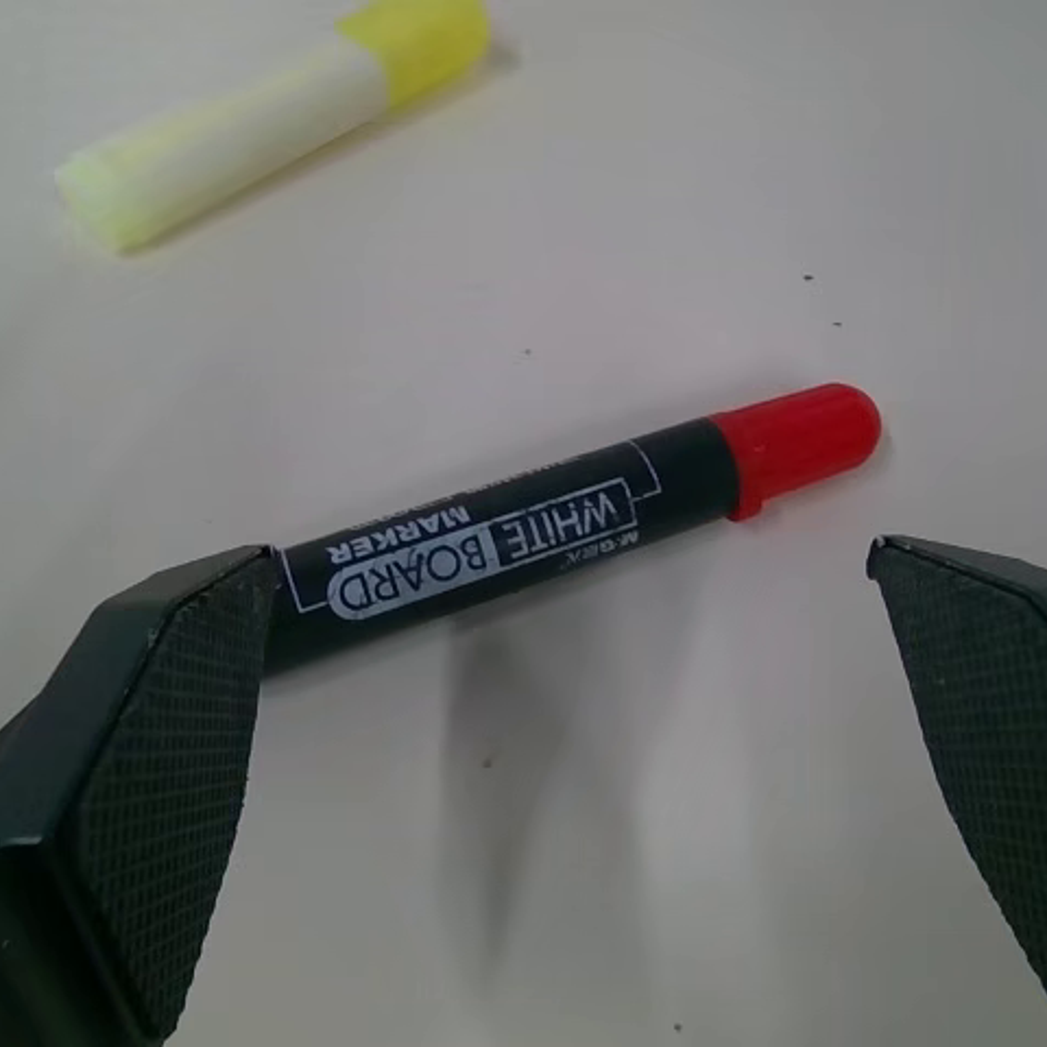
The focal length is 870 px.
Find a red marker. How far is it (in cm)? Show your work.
Pixel: (417, 566)
Opposite edges: (549, 468), (580, 565)
Span in pixels = sqrt((580 - 549)**2 + (565 - 468)**2) = 102 px
Real span ~ 1.6 cm
Distance = focal length * real span / span in pixels = 870 * 1.6 / 102 = 13.6 cm
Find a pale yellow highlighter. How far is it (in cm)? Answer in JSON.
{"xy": [131, 186], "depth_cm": 16.6}
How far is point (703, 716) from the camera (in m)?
0.127
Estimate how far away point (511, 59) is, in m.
0.207
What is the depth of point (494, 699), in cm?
13.0
